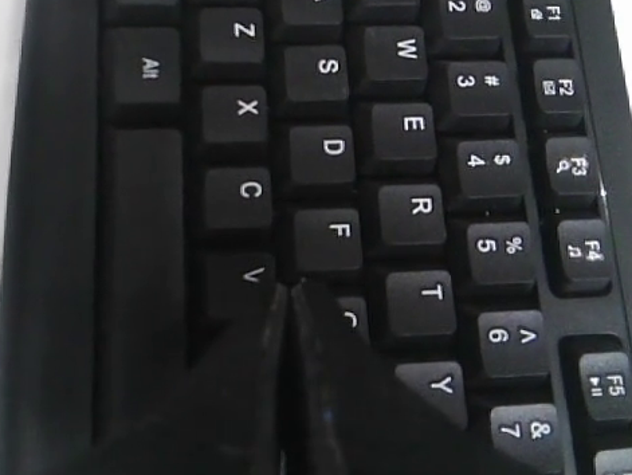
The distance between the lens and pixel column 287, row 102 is 0.148 m.
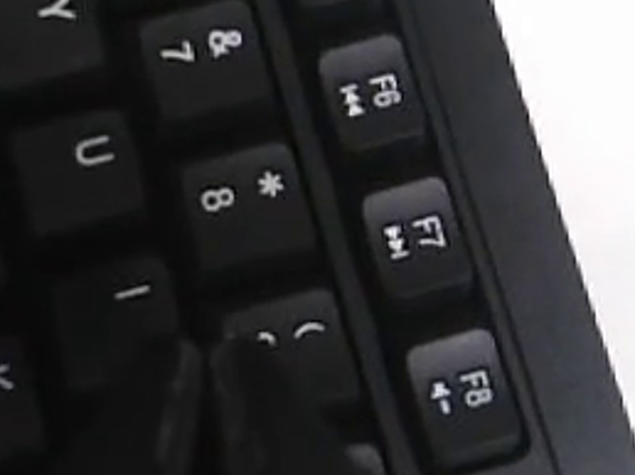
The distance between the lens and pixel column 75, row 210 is 0.149 m.
